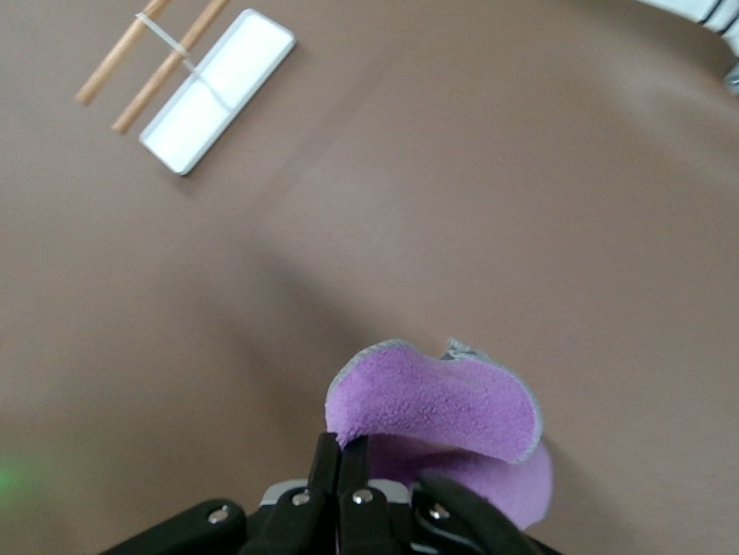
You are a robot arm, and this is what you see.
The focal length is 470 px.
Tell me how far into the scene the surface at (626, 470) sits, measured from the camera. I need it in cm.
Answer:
Roughly 39.5 centimetres
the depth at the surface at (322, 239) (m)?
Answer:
Roughly 0.545 metres
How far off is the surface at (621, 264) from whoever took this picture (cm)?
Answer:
Roughly 44.1 centimetres
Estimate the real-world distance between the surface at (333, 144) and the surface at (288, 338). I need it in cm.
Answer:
Roughly 24.1 centimetres
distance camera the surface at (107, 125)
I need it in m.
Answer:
Roughly 0.705 metres
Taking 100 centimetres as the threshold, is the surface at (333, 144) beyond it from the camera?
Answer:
No
